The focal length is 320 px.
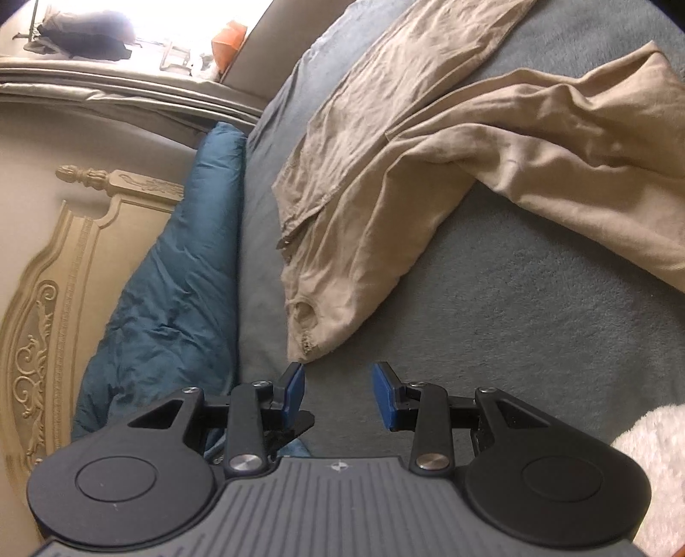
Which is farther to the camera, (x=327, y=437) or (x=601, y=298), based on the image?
(x=327, y=437)

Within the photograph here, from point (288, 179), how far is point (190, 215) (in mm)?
360

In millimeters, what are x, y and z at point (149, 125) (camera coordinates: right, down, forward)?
(-877, -753, 1138)

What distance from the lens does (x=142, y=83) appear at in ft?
3.353

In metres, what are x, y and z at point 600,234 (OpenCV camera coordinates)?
(0.165, -0.034, 0.147)

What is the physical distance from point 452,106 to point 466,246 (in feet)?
0.457

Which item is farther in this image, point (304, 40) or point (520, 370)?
point (304, 40)

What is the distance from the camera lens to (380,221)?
0.283 m

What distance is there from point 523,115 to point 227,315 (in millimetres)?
610

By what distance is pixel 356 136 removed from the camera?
393 millimetres

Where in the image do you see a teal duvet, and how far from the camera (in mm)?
(171, 279), 696 mm

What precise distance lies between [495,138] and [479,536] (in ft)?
0.802

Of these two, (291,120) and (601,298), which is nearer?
(601,298)

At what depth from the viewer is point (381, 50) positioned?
0.391 m

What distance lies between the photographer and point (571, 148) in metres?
0.159

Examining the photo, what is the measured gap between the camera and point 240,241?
74.8cm

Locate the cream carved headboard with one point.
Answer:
[47, 291]

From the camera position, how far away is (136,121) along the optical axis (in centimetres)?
110.4

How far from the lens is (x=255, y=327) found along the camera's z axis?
580 mm
